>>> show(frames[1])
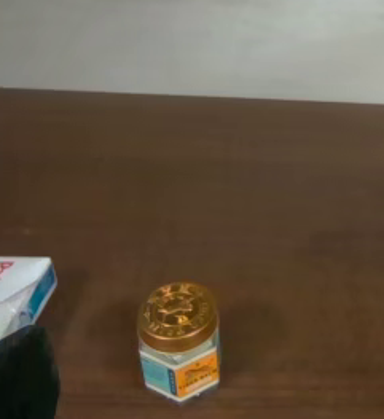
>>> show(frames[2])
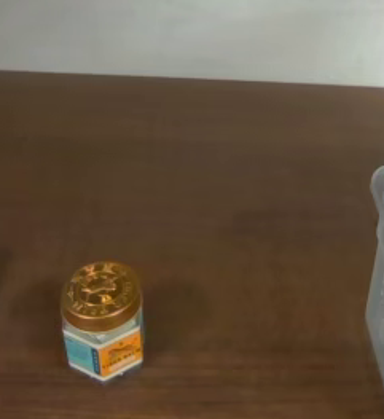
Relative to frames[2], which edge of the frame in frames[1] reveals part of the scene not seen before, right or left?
Left

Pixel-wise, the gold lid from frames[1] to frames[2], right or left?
Left

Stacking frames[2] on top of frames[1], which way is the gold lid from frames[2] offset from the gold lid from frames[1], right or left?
Left

